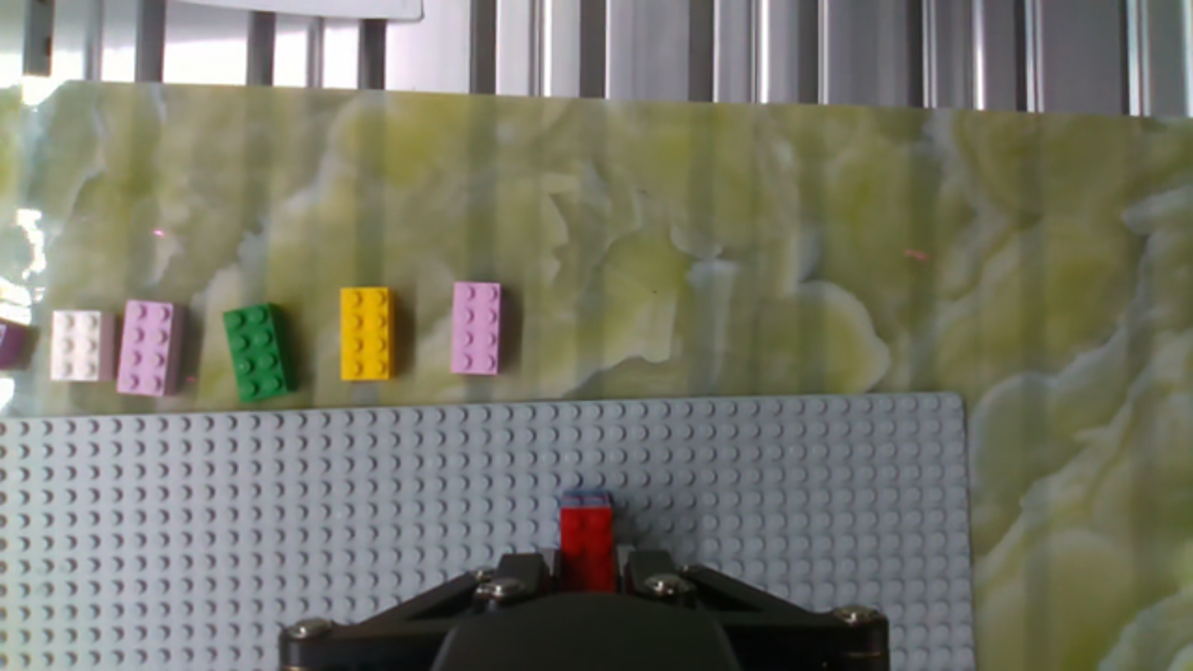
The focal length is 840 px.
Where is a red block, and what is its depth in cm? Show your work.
Location: (589, 539)
Edge pixels: (562, 551), (612, 548)
Size in pixels = √((612 - 562)² + (551 - 548)²) = 50 px
Physical size ≈ 1.3 cm
Distance from the camera = focal length × physical size / size in pixels = 840 × 1.3 / 50 = 21.8 cm
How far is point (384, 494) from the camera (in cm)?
29.2
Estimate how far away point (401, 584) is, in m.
0.29
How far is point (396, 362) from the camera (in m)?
0.30
